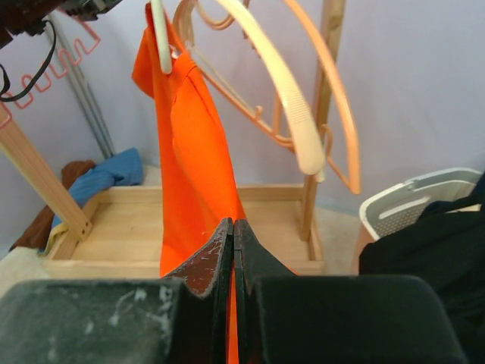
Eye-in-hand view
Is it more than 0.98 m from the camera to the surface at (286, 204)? no
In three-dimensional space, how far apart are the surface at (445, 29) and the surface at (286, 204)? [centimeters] They're about 45.2 cm apart.
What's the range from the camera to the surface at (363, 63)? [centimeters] It's about 52.4 cm away.
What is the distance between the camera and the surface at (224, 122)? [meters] It's 0.736 m away.
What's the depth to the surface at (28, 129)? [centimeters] 73.3 cm or so.
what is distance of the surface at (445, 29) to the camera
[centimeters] Its depth is about 44.9 cm.
